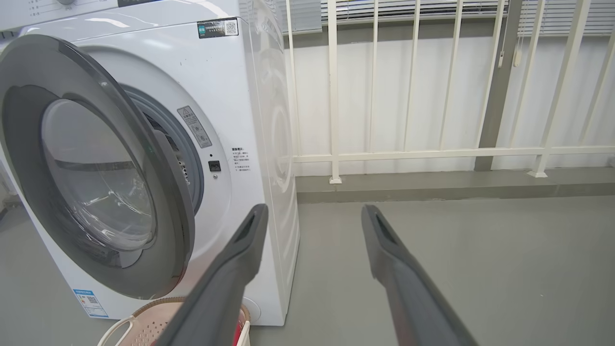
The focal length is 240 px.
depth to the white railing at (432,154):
1358 millimetres
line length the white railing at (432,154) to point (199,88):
1321 millimetres
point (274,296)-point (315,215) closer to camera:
point (274,296)
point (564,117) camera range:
1242 millimetres
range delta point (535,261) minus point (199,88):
408 millimetres
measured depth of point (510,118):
1371 millimetres
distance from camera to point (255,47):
438 millimetres
